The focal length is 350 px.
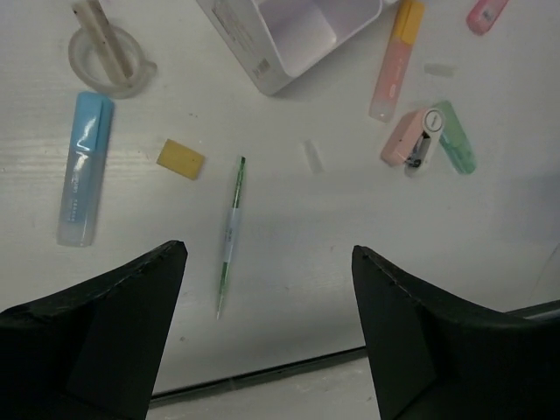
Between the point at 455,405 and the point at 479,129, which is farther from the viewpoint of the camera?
the point at 479,129

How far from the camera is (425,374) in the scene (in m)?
0.075

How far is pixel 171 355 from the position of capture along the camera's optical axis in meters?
0.301

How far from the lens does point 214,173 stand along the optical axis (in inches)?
11.72

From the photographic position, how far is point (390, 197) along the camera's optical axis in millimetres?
352

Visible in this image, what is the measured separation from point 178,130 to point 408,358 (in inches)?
10.02

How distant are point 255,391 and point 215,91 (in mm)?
276

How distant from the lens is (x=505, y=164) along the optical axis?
0.393 m

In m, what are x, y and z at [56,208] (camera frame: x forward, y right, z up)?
(0.264, -0.174, 0.004)

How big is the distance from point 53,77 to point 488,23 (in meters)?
0.410

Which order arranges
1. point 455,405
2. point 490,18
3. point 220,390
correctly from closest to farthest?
point 455,405 < point 220,390 < point 490,18

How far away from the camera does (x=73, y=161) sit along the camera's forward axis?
0.254m

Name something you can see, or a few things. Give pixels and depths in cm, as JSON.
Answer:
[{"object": "light blue highlighter", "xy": [83, 167], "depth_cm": 25.7}, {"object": "tan eraser", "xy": [181, 159], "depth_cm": 27.7}, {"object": "tape roll", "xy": [80, 63], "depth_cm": 24.5}, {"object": "thin green pen", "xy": [229, 234], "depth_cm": 30.5}]

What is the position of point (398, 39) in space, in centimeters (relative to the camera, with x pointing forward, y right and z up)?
(32.4, 11.3, 16.5)

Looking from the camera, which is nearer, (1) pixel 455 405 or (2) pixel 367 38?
(1) pixel 455 405

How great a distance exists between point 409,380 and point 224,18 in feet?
0.866

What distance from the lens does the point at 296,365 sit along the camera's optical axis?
33.9cm

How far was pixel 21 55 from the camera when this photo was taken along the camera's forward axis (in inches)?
9.79
